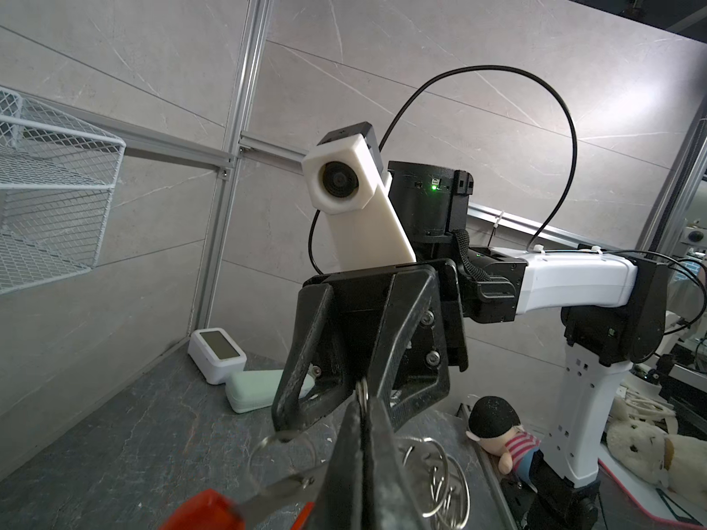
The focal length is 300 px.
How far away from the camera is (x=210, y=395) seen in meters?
0.600

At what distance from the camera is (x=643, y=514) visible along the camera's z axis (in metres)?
0.614

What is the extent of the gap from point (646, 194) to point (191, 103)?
3.310 ft

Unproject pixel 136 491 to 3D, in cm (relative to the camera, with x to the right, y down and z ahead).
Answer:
(-28.3, 27.7, 41.6)

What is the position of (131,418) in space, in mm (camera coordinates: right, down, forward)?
(-357, 231, 509)

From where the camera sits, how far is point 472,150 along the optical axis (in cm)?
68.0

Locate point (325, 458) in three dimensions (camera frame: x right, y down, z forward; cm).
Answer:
(-4.6, 31.2, 53.1)

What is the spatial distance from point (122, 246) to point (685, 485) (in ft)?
4.127

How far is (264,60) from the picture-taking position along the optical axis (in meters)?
0.676

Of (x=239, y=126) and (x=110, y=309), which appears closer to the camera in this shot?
(x=110, y=309)

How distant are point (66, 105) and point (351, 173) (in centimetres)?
38.2

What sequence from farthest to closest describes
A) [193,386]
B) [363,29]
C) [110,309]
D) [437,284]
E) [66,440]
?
[363,29] → [193,386] → [110,309] → [66,440] → [437,284]

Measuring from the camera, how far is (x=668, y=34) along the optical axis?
0.599 meters

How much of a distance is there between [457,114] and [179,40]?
21.95 inches

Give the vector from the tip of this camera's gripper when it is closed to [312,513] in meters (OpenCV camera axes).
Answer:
(-0.011, -0.001, -0.035)

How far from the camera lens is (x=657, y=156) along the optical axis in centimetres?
64.8

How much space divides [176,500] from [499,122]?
86.8cm

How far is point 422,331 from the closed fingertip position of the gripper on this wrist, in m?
0.073

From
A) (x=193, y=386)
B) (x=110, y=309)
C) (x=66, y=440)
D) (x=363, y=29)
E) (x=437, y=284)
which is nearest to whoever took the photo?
(x=437, y=284)

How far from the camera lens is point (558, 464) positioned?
450mm

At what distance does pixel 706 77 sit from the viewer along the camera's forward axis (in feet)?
1.995

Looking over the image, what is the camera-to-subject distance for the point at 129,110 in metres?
0.431

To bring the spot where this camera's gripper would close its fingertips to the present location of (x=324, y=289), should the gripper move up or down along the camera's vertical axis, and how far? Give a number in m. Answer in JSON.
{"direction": "up", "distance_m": 0.034}

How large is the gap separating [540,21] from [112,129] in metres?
0.832

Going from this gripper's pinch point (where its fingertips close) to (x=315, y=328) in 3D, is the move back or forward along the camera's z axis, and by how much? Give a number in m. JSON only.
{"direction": "forward", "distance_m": 0.055}

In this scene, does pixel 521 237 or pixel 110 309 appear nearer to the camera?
pixel 110 309
